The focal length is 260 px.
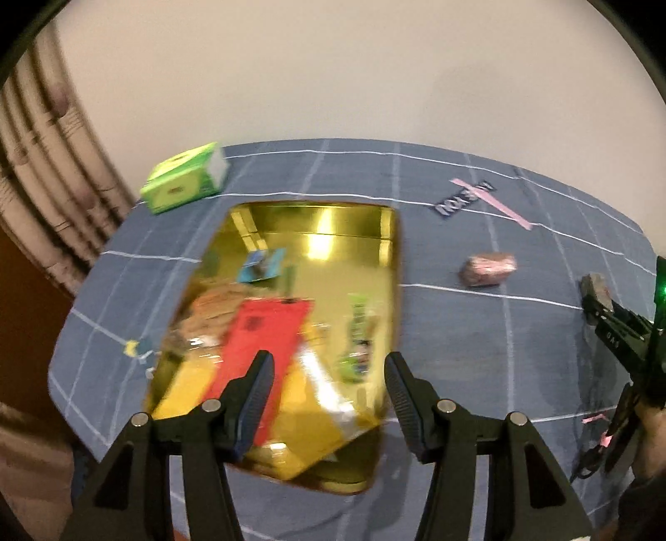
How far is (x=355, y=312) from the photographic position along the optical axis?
0.225 meters

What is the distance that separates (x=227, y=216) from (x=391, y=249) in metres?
0.175

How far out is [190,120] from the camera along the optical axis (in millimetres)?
415

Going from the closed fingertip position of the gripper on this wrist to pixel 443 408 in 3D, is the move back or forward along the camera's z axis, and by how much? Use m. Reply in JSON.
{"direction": "back", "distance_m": 0.060}

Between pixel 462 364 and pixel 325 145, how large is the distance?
39.9 cm

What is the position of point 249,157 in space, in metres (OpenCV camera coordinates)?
(-0.143, -0.236, 0.410)

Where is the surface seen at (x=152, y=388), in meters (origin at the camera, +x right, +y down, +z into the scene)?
(-0.137, 0.079, 0.154)

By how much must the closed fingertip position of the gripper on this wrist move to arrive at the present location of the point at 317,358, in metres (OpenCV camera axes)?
(-0.007, 0.014, 0.039)

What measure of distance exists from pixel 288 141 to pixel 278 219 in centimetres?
25.9

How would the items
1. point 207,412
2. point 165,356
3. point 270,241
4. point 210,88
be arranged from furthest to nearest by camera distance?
point 210,88 → point 270,241 → point 165,356 → point 207,412

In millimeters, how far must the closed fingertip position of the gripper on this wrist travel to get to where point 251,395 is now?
56

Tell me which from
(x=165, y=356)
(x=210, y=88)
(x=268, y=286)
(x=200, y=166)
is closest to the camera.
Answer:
(x=165, y=356)

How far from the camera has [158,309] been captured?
24.9 cm

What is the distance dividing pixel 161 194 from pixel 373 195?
328 mm

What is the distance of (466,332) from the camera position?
0.203 m

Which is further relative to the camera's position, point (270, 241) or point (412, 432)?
point (270, 241)

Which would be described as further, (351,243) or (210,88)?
(210,88)

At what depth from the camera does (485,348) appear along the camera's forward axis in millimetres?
192

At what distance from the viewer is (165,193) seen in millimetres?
329

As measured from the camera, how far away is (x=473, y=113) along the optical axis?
0.993ft

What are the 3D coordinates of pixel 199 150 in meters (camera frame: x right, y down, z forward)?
(-0.210, -0.224, 0.336)

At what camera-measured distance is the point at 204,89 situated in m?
0.353

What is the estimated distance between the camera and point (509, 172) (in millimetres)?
331

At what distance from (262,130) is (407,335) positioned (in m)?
0.455

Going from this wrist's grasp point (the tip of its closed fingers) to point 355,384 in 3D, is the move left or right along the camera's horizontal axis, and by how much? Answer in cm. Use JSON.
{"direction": "right", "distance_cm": 2.1}

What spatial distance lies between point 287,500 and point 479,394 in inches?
6.92

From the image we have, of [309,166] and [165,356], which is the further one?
[309,166]
